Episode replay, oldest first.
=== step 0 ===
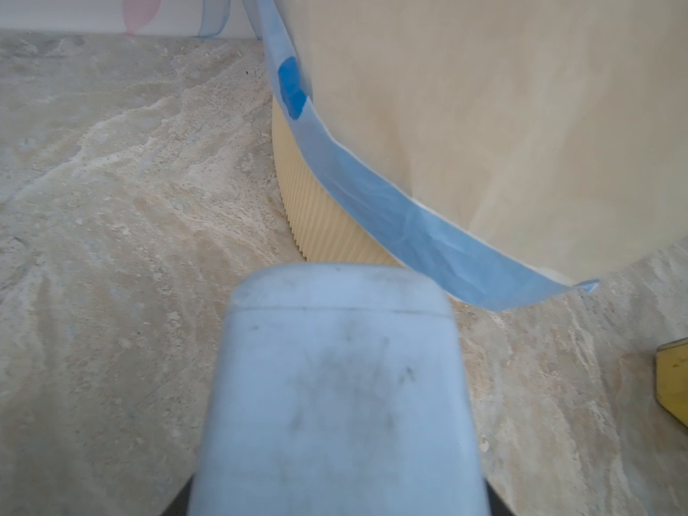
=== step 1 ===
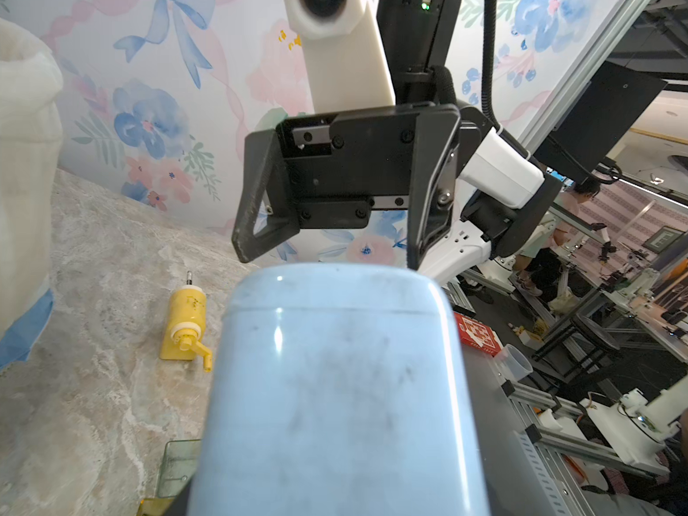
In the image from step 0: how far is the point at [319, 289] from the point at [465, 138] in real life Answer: Approximately 6.2 centimeters
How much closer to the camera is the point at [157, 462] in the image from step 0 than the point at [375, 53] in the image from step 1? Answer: 3.5 centimeters
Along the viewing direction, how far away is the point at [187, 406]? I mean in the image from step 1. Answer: Approximately 37.2 centimeters
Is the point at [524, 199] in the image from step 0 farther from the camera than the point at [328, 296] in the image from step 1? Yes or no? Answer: Yes
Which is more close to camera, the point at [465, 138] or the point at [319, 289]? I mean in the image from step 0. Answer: The point at [319, 289]
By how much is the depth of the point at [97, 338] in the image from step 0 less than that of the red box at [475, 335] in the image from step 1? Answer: 69.8 centimeters
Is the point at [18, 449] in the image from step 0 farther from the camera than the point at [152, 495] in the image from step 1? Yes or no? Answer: No
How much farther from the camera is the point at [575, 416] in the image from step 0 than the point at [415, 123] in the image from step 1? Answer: 3.8 centimeters
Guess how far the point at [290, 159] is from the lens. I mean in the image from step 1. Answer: Approximately 19.7 centimeters
